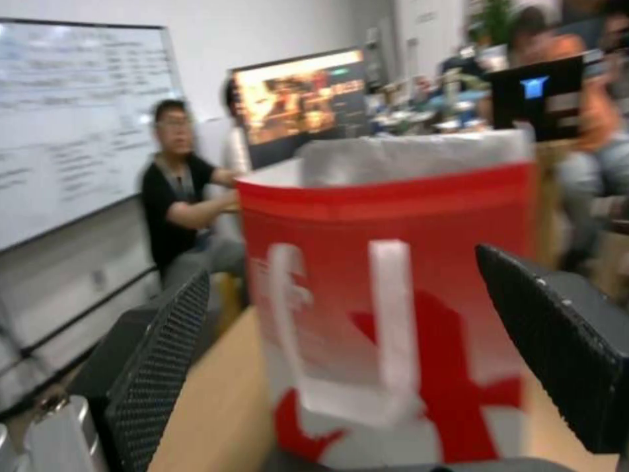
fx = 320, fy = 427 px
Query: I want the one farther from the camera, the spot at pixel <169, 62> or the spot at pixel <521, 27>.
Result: The spot at pixel <169, 62>
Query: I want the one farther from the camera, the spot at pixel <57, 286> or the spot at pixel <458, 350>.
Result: The spot at pixel <57, 286>
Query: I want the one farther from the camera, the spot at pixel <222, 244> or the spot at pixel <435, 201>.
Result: The spot at pixel <222, 244>
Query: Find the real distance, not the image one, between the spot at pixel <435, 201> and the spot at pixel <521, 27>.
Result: Roughly 1.98 metres
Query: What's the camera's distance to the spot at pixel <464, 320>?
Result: Roughly 0.25 metres
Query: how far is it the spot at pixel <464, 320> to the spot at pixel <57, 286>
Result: Roughly 2.65 metres
